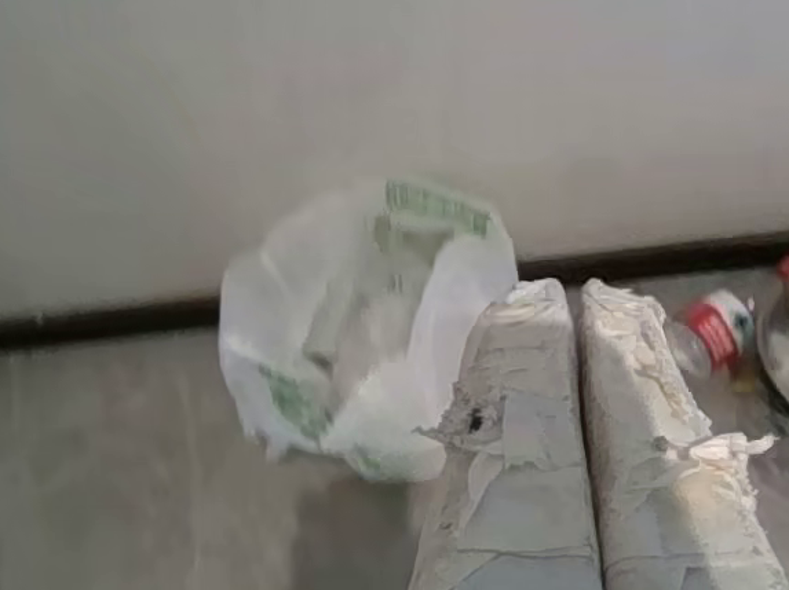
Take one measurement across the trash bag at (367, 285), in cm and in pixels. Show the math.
True size ≈ 23.9 cm
Edge pixels: (298, 451), (413, 178)
Size in the image = √((413 − 298)² + (451 − 178)²) = 296 px
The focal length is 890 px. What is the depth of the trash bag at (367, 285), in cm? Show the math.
Depth = focal length × true size ÷ size in the image = 890 × 23.9 ÷ 296 = 71.9 cm
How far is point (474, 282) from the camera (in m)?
0.688
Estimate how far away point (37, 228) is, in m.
0.755
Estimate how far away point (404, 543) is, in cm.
79.1
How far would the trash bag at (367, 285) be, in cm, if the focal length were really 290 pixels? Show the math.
Depth = focal length × true size ÷ size in the image = 290 × 23.9 ÷ 296 = 23.4 cm
